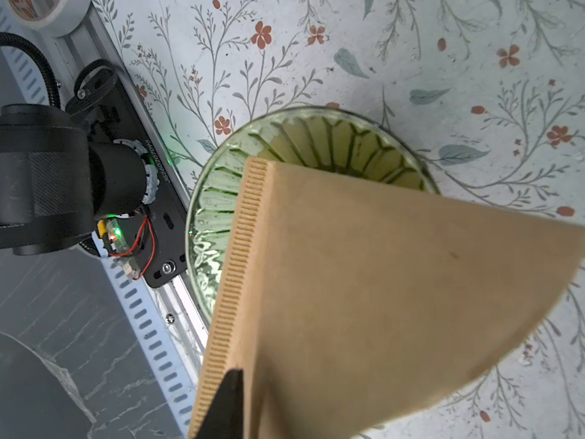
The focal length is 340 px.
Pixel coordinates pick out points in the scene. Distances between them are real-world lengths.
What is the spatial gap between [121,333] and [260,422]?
13.00 inches

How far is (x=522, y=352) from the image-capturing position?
0.839 ft

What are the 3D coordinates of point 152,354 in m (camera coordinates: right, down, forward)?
(-0.144, 0.128, 0.348)

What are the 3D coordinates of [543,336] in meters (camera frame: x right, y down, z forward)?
(0.171, 0.074, 0.251)

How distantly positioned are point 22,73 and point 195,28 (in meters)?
0.220

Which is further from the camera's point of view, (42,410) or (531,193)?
(42,410)

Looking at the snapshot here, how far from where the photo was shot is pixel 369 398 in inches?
2.94

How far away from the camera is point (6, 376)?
416mm

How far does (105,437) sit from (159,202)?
263 millimetres

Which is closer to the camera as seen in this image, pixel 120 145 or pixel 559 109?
pixel 559 109

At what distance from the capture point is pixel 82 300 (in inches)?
14.34

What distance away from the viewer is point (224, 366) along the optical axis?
4.73 inches

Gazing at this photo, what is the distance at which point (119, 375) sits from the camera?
0.362 meters

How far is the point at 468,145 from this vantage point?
0.801 ft

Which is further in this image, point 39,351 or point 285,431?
point 39,351

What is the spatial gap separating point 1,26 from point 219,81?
11.14 inches

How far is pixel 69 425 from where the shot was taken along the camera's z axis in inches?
15.46
